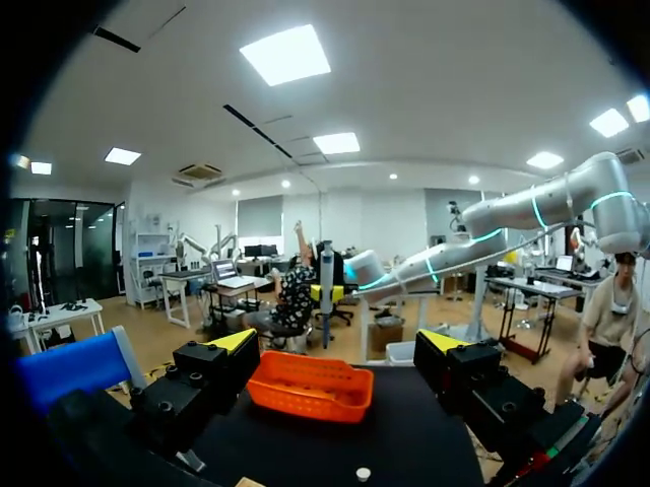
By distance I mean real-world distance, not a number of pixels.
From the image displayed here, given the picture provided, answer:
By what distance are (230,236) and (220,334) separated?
1635 mm

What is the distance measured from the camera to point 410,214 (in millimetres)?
4977

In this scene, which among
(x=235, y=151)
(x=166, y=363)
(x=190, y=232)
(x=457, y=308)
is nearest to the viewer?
(x=166, y=363)

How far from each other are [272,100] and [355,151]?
177.0 cm

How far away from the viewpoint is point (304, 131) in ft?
8.20

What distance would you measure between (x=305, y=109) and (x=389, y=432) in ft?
8.56

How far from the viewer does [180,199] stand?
13.331ft

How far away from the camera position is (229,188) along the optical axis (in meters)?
4.40

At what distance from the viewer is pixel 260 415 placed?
0.36 meters

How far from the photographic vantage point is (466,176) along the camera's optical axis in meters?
3.63

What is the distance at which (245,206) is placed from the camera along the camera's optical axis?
19.272 feet

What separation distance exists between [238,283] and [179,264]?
120.97 inches

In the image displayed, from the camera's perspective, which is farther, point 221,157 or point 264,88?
point 221,157

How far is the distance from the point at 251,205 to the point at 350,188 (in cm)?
291.4

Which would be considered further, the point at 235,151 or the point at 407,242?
the point at 407,242

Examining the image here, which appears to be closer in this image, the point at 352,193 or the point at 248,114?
the point at 248,114

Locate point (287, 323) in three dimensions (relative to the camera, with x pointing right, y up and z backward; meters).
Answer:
(-0.408, -0.596, -1.754)

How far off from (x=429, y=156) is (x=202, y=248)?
12.333ft

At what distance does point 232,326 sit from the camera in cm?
231.8

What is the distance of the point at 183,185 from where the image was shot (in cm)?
357.8

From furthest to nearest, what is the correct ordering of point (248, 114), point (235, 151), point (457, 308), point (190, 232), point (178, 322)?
point (190, 232) → point (457, 308) → point (235, 151) → point (178, 322) → point (248, 114)

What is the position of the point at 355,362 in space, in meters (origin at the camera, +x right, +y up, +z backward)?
(0.201, -1.074, -1.928)

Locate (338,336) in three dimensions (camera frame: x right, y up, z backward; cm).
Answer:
(4.0, -103.1, -255.6)
